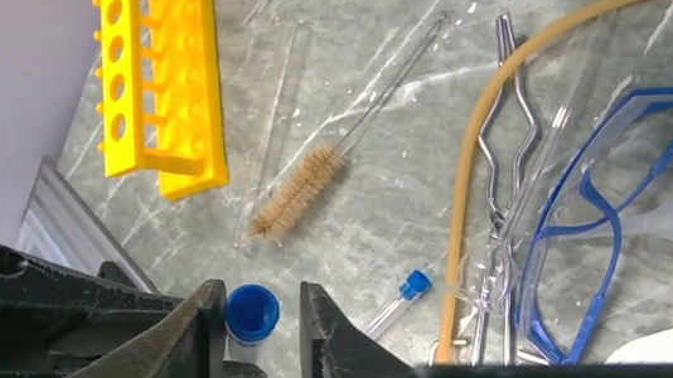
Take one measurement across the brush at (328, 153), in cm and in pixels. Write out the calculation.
True size ≈ 19.7 cm
Opposite edges: (260, 237), (445, 13)
Size in pixels = sqrt((445 - 260)^2 + (237 - 13)^2) = 291 px
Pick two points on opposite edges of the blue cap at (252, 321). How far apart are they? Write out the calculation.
True size ≈ 1.5 cm
Opposite edges: (252, 285), (252, 344)
Size in pixels = 344 - 285 = 59 px
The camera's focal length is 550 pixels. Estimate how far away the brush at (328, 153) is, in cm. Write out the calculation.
Distance from the camera = focal length * true size / size in pixels = 550 * 19.7 / 291 = 37.2 cm
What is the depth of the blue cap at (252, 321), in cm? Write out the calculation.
Distance from the camera = focal length * true size / size in pixels = 550 * 1.5 / 59 = 14.0 cm
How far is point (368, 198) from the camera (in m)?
0.37
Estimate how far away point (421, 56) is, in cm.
35.5
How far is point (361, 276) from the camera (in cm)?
37.5
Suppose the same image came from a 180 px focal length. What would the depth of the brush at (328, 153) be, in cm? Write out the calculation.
Distance from the camera = focal length * true size / size in pixels = 180 * 19.7 / 291 = 12.2 cm
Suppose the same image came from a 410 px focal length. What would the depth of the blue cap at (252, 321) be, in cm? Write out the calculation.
Distance from the camera = focal length * true size / size in pixels = 410 * 1.5 / 59 = 10.4 cm
